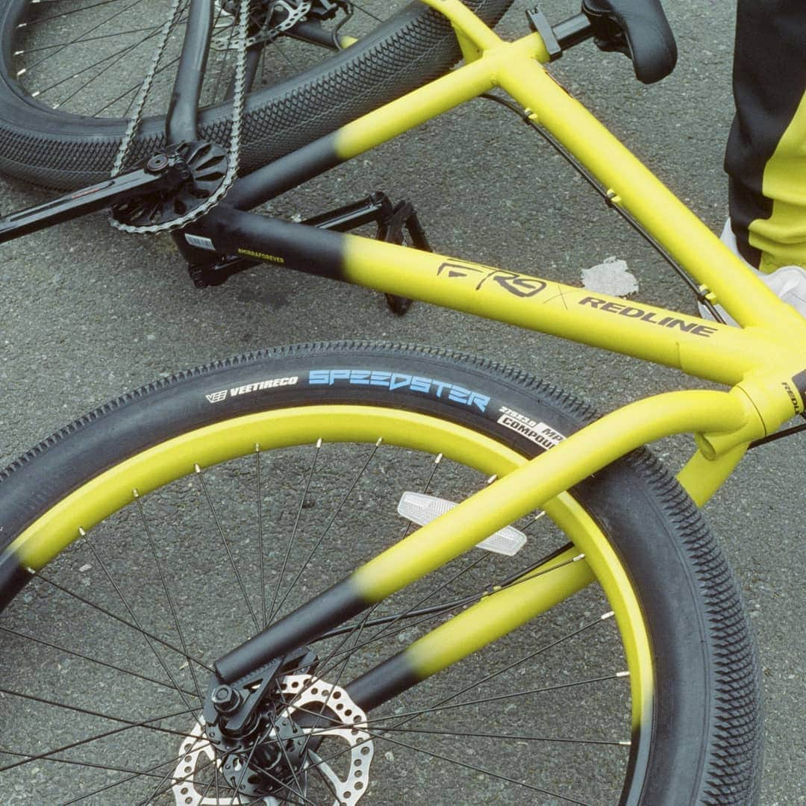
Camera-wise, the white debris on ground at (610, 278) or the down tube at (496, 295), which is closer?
the down tube

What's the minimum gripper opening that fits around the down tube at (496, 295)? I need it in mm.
43 mm

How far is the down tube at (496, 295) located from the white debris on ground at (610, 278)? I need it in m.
0.455 m

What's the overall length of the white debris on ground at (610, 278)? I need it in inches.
2.7 in

